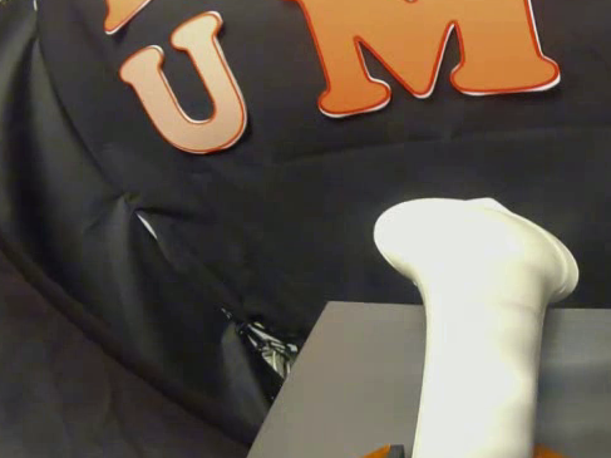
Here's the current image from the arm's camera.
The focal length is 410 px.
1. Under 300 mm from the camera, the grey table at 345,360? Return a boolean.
True
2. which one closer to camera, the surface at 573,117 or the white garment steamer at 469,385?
That's the white garment steamer at 469,385.
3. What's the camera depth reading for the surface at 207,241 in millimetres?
I'd estimate 1010 mm.
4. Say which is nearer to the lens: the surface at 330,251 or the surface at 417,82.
Going with the surface at 417,82.
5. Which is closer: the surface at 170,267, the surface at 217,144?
The surface at 217,144 is in front.
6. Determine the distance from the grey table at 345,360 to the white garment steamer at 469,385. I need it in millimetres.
About 119 mm.
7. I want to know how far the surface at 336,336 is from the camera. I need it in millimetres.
Close to 243 mm.
